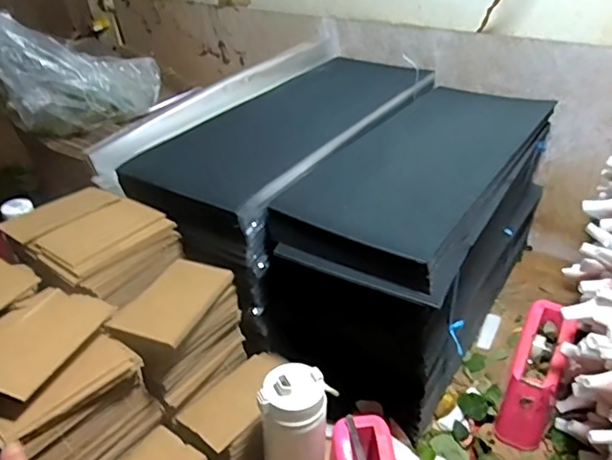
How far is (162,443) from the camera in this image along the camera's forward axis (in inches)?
25.91

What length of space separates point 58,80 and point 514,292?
851mm

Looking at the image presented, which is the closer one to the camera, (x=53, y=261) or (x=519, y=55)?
(x=53, y=261)

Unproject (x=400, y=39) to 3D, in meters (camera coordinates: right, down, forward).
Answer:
(0.178, -0.359, 1.070)

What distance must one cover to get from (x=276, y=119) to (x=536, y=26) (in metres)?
0.478

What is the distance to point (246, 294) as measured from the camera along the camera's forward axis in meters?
0.727

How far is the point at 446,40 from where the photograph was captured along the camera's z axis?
3.376ft

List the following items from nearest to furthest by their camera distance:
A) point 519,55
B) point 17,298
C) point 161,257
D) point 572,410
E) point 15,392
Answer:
point 15,392 < point 17,298 < point 161,257 < point 572,410 < point 519,55

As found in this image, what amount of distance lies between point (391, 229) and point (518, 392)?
28.7cm

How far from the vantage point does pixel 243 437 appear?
2.187 feet

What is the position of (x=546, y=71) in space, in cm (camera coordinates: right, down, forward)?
(40.8, -26.9, 96.2)

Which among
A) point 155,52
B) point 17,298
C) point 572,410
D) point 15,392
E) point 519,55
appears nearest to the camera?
point 15,392

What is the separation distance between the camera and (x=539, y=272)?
1.078 meters

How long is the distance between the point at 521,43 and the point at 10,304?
86.7 centimetres

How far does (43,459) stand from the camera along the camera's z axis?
1.811 feet

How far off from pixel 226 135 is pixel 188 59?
0.467 meters

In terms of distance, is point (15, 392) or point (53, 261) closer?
point (15, 392)

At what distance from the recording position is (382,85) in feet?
3.487

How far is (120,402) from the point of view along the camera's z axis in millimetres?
620

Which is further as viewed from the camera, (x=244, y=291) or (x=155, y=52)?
(x=155, y=52)

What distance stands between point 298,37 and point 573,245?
27.35 inches

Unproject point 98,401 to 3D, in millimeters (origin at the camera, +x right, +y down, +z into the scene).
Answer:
(-212, 175, 579)

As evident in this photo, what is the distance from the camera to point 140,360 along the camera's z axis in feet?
1.968
